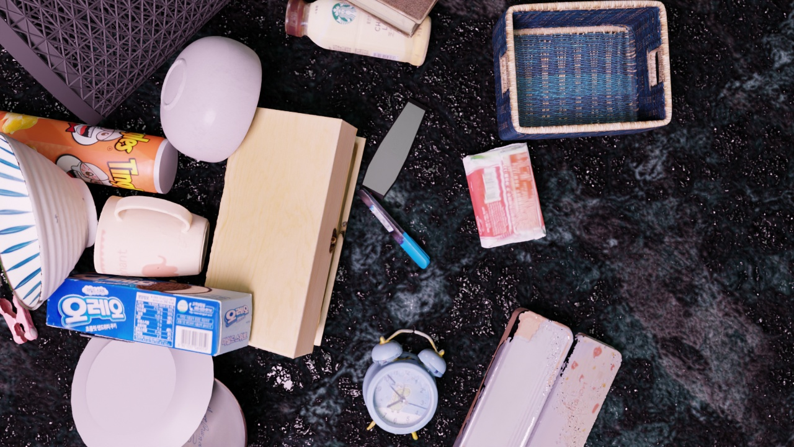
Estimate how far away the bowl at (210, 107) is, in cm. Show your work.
Edges: (210, 36), (210, 162)
Physical span ≈ 13.2 cm
Span in pixels = 162 - 36 = 126 px
Focal length ≈ 570 px
Distance = focal length * physical span / span in pixels = 570 * 13.2 / 126 = 59.7 cm
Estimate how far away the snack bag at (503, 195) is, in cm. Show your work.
Edges: (494, 148), (515, 242)
Physical span ≈ 11.5 cm
Span in pixels = sqrt((515 - 494)^2 + (242 - 148)^2) = 96 px
Distance = focal length * physical span / span in pixels = 570 * 11.5 / 96 = 68.3 cm
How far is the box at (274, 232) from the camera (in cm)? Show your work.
Edges: (304, 114), (252, 346)
Physical span ≈ 26.9 cm
Span in pixels = sqrt((304 - 252)^2 + (346 - 114)^2) = 238 px
Distance = focal length * physical span / span in pixels = 570 * 26.9 / 238 = 64.4 cm
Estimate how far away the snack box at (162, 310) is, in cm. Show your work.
Edges: (50, 296), (251, 327)
Physical span ≈ 21.2 cm
Span in pixels = sqrt((251 - 50)^2 + (327 - 296)^2) = 203 px
Distance = focal length * physical span / span in pixels = 570 * 21.2 / 203 = 59.5 cm
